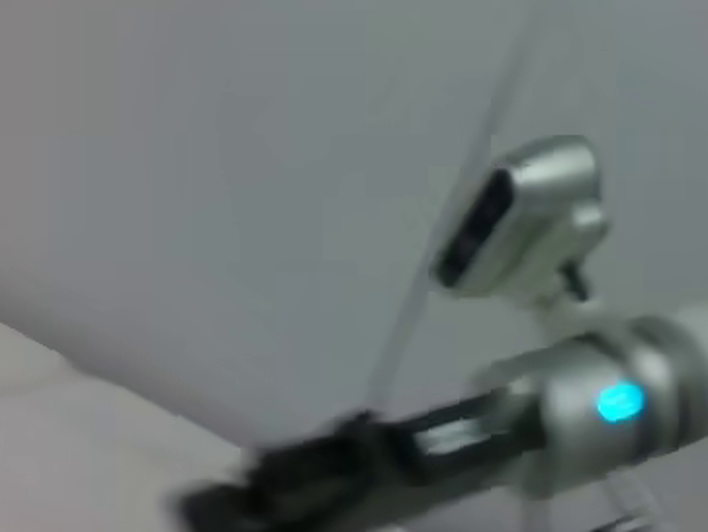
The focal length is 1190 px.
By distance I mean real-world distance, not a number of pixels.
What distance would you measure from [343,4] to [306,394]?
257 millimetres

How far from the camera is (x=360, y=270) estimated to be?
0.78 m

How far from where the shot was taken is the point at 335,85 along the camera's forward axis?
2.523 feet

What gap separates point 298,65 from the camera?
2.531 ft

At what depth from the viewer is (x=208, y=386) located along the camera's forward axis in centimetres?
80.9

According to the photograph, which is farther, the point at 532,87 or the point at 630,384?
the point at 532,87

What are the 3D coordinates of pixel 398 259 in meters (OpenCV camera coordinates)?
(0.029, -0.004, 0.775)

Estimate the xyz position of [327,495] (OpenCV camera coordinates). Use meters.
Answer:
(-0.010, 0.086, 0.449)

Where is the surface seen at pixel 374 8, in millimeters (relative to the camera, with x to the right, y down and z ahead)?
(13, -165, 758)

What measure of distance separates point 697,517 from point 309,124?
0.35m

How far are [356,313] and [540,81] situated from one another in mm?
191

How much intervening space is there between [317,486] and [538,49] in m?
0.39

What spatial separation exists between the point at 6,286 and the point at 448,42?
347 mm

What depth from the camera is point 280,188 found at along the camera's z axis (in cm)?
78.4

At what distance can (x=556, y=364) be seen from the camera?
1.584ft

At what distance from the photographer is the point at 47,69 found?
2.631ft

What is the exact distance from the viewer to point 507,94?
75.1 cm

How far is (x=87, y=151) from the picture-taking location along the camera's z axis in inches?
31.69

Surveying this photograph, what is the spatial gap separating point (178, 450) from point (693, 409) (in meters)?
0.36

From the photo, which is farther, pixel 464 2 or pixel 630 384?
pixel 464 2
